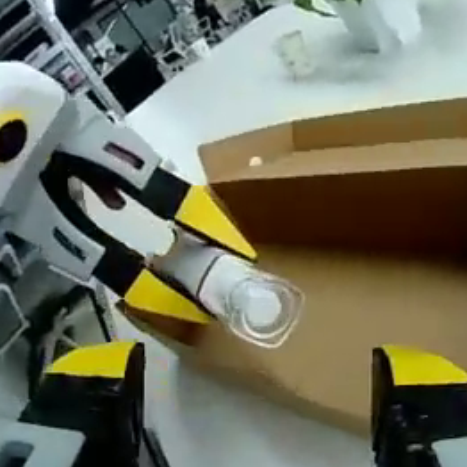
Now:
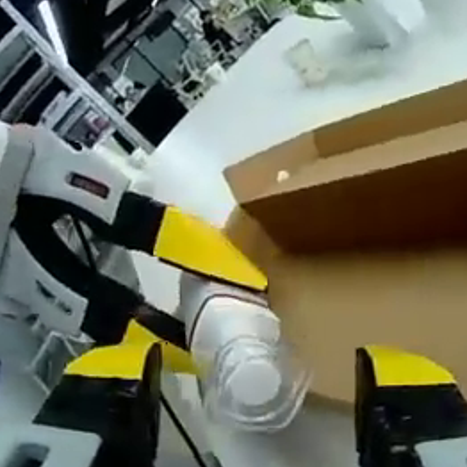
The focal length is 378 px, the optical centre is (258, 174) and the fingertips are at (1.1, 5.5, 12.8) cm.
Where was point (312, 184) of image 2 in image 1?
[287, 175]
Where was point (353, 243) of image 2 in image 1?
[319, 239]
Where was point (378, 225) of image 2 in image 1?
[347, 226]
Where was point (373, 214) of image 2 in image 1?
[344, 215]
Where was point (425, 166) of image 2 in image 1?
[403, 176]
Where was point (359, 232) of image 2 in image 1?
[327, 230]
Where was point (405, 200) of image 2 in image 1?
[379, 206]
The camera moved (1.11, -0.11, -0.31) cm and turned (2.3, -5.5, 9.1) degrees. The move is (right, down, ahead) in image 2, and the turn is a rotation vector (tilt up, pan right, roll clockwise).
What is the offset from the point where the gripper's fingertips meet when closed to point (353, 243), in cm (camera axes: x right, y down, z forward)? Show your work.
Same point in image 1: (319, 239)
Lens distortion: too large to triangulate
Depth by eye ≈ 33.5 cm
Right of the camera ≈ 8.7 cm
Down from the camera ≈ 6.4 cm
From the fingertips = (right, down, depth) − fingertips = (8.7, 6.4, 33.5) − (1.1, 5.5, 12.8) = (7.6, 0.9, 20.7) cm
Between the fingers? no
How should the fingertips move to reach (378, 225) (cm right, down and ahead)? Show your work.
Same point in image 1: (347, 226)
Lens distortion: too large to triangulate
Depth by eye ≈ 30.0 cm
Right of the camera ≈ 9.9 cm
Down from the camera ≈ 4.3 cm
From the fingertips = (right, down, depth) − fingertips = (9.9, 4.3, 30.0) − (1.1, 5.5, 12.8) = (8.8, -1.2, 17.2) cm
Between the fingers? no
